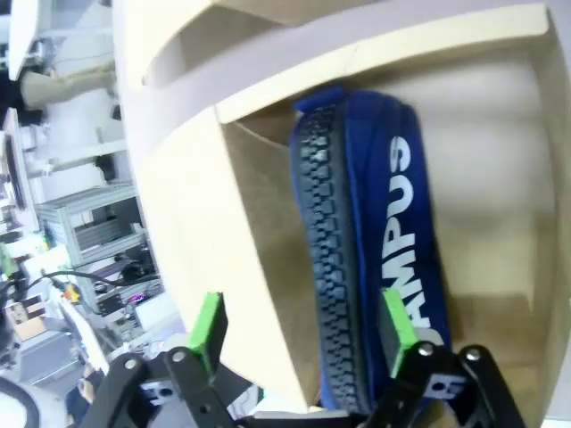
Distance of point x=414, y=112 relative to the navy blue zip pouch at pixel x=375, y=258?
10.2 cm
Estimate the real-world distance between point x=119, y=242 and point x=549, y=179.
189.4 cm
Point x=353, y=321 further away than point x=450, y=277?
No
